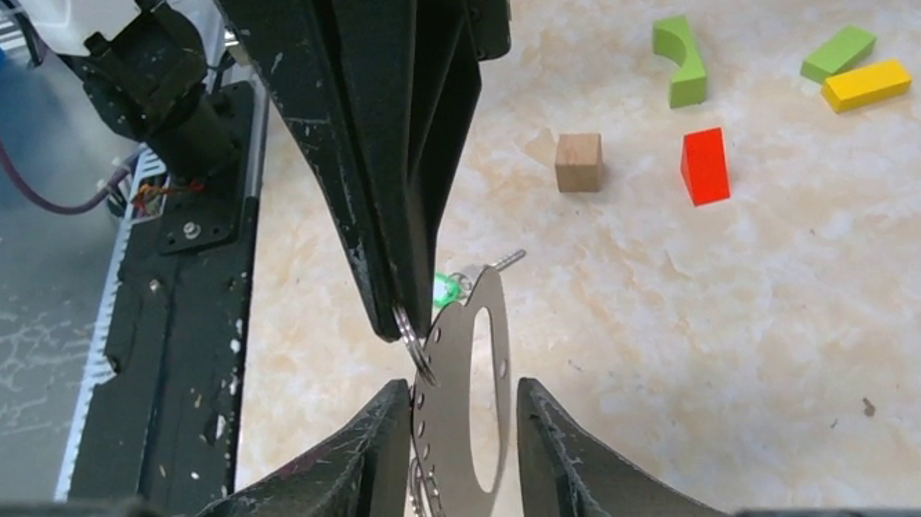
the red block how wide 30 mm
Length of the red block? 49 mm
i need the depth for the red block 405 mm
